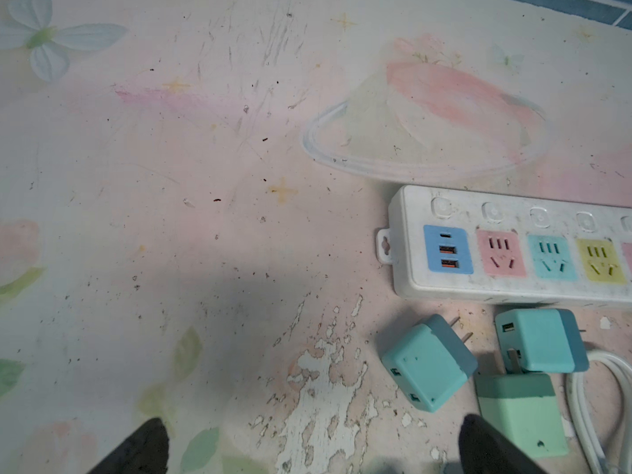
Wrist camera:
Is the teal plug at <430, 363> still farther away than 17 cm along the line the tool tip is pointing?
No.
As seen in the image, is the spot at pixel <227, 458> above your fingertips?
No.
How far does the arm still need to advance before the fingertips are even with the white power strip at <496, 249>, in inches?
~5.5 in.
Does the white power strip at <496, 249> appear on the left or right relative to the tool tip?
Right.
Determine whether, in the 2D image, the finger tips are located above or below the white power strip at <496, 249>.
Below.
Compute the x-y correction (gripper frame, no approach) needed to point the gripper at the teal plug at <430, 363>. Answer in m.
0.078 m right and 0.055 m down.
